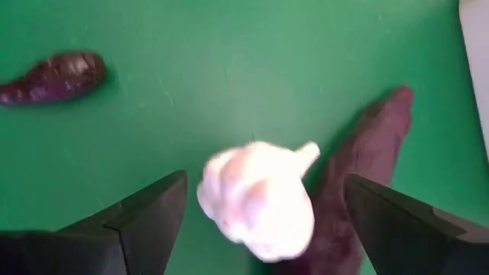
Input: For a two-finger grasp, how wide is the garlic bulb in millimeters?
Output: 52
